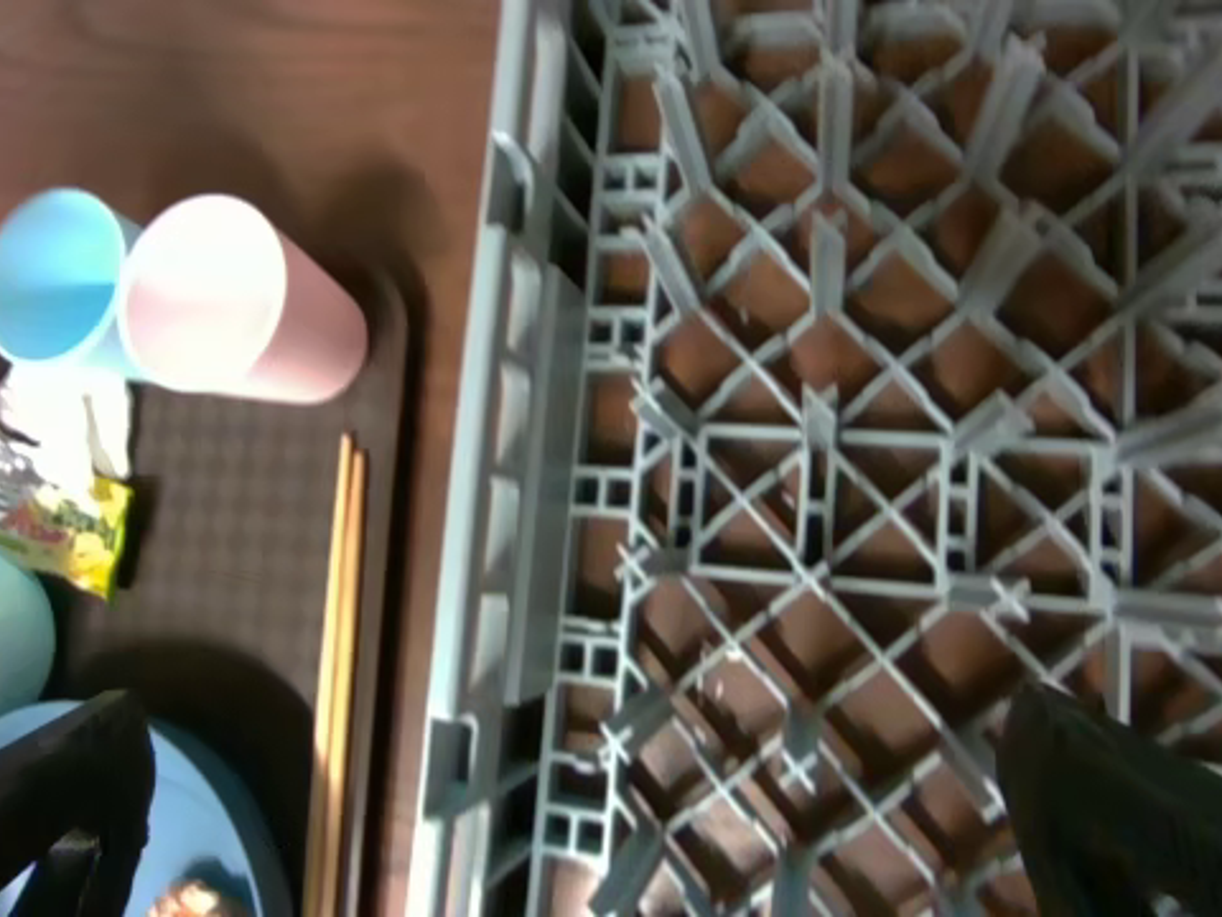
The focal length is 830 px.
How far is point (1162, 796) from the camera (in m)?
0.066
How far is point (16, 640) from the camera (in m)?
0.389
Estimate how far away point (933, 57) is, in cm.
32.9
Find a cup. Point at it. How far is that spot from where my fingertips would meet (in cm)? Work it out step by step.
Where the fingertips would meet: pixel (578, 757), depth ≈ 9.5 cm
Cup: pixel (240, 319), depth ≈ 35.8 cm
Ahead = object depth − fingertip depth = 35.8 − 9.5 = 26.3 cm
Right of the fingertips ≈ -14.7 cm
Down from the fingertips ≈ -9.3 cm
Distance = √(ahead² + right² + down²) = √(26.3² + (-14.7)² + (-9.3)²) = 31.5 cm
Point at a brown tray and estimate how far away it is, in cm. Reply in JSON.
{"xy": [207, 635], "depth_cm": 39.4}
